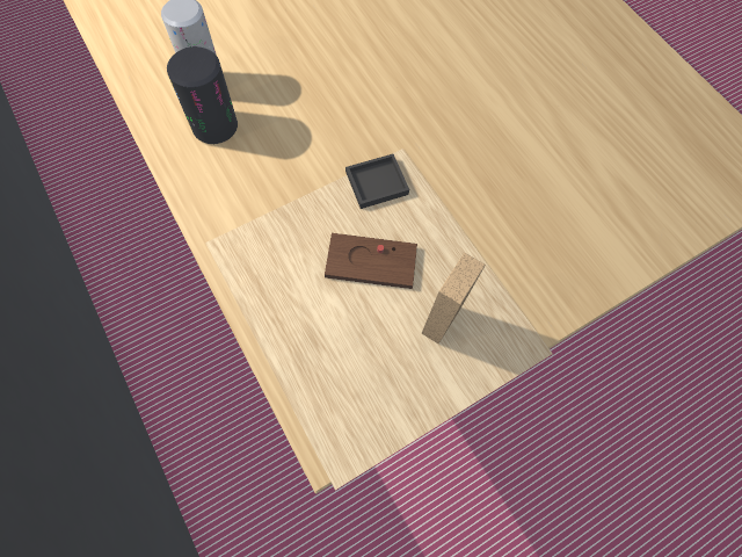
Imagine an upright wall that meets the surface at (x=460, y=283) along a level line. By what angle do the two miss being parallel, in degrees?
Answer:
90 degrees.
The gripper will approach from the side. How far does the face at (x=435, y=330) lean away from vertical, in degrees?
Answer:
0 degrees.
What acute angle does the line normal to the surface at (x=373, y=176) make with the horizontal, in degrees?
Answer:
90 degrees.
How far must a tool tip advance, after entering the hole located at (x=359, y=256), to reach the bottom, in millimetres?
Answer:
4 millimeters.
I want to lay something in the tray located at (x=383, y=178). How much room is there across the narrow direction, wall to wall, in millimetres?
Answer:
55 millimeters.
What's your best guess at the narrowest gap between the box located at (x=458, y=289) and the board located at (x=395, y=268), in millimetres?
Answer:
41 millimeters.
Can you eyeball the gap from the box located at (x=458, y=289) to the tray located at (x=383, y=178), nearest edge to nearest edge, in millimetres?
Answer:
161 millimeters.
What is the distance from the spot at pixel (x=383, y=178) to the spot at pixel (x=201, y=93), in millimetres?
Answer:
260 millimeters.
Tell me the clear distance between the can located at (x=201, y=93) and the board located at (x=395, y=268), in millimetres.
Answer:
216 millimeters.
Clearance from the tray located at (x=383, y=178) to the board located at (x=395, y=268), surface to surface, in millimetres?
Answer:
47 millimeters.
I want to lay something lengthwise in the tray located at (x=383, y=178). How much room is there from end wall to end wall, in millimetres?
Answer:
63 millimeters.
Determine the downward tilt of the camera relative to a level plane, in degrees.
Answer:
67 degrees.
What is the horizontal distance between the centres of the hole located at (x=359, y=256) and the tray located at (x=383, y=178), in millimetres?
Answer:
121 millimeters.
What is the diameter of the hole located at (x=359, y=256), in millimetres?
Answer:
30 millimeters.
